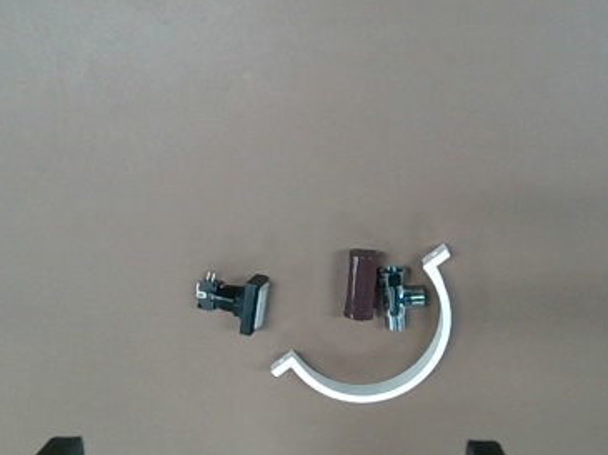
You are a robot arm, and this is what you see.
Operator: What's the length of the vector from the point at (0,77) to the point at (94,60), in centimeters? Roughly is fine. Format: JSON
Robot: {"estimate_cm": 9}
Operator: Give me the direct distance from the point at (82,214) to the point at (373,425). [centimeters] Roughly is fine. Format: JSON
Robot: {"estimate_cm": 34}
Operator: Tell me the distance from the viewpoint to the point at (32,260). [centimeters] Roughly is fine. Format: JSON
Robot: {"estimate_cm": 62}
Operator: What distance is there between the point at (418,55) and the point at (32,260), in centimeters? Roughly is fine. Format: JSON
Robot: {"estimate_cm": 40}
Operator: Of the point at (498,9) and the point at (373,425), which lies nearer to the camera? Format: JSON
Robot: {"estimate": "point at (498,9)"}
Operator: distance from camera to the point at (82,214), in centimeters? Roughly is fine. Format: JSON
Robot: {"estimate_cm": 60}
